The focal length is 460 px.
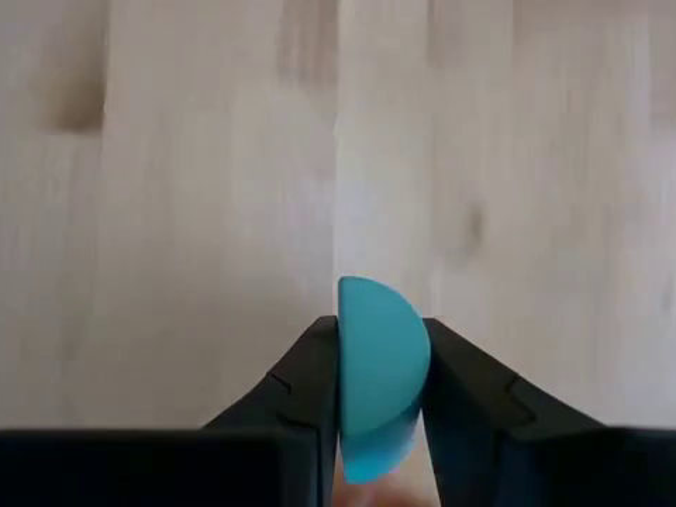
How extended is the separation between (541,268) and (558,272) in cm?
1.1

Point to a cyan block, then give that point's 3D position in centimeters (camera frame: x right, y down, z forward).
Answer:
(380,375), at (0.8, 2.3, 8.5)

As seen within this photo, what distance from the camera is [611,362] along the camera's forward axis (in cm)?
24.1

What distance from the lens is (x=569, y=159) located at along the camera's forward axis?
0.789 ft

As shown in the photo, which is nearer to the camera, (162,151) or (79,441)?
(79,441)

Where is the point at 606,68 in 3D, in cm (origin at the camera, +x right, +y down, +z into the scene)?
(14.9, -10.3, 25.2)

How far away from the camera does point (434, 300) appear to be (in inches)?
8.33

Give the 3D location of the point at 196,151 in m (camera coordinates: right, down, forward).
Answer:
(-0.057, -0.041, 0.183)

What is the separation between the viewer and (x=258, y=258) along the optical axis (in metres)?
0.19

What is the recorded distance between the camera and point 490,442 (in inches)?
2.40

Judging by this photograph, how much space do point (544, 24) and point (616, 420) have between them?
213 millimetres

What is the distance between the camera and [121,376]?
170 mm

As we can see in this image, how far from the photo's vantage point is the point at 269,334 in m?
0.19

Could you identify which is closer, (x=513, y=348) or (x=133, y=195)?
(x=133, y=195)

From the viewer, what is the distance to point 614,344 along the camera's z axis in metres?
0.24

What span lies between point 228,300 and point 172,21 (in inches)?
4.54

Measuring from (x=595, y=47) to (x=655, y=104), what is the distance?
51mm

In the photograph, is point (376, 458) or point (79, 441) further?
point (376, 458)
